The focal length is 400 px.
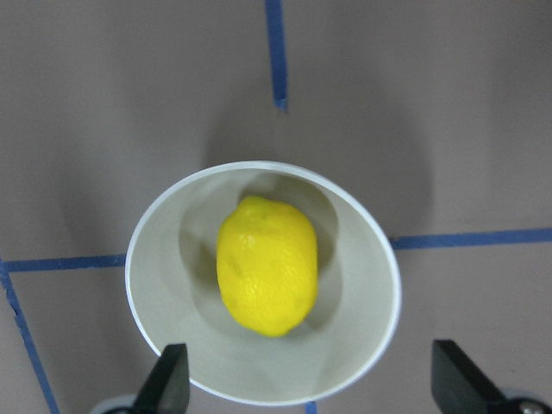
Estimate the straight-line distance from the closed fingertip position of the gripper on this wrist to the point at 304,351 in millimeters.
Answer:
111

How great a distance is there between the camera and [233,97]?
25.4 centimetres

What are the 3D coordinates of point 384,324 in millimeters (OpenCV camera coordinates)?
(58, 64, 219)

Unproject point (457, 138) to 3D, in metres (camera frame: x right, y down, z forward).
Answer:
(0.110, -0.042, 0.245)

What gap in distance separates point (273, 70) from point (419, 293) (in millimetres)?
182

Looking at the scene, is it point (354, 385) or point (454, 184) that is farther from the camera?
point (354, 385)

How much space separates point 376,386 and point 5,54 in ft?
1.17

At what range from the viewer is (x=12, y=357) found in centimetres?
35.5

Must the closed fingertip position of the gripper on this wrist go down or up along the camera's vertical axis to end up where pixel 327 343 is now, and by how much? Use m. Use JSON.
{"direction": "down", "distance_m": 0.031}

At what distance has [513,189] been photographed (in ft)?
0.82

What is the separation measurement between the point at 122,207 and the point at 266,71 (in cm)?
14.1

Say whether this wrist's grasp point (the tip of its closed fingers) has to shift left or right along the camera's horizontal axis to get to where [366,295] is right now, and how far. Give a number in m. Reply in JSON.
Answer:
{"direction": "right", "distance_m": 0.042}

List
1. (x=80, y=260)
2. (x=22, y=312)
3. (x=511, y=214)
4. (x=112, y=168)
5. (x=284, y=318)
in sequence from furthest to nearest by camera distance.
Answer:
(x=22, y=312) > (x=80, y=260) > (x=112, y=168) > (x=511, y=214) > (x=284, y=318)

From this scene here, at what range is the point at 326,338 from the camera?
26.4 centimetres

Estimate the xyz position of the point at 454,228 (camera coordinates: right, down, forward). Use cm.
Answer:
(11.7, 1.4, 26.4)

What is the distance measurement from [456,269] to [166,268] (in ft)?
0.63

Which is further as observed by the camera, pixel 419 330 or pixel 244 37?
pixel 419 330

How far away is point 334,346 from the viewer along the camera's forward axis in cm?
25.5

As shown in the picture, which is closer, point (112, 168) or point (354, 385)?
point (112, 168)

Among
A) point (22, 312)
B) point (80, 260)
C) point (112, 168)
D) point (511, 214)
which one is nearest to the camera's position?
point (511, 214)

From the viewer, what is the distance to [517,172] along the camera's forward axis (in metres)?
0.25

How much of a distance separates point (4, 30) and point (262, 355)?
0.890 feet

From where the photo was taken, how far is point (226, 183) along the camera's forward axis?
26.6 cm

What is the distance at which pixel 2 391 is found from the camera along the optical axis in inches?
14.64

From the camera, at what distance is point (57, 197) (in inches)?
11.58

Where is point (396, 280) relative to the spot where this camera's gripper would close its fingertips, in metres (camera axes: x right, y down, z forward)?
(0.048, -0.020, 0.043)

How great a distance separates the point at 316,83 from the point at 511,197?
0.14 meters
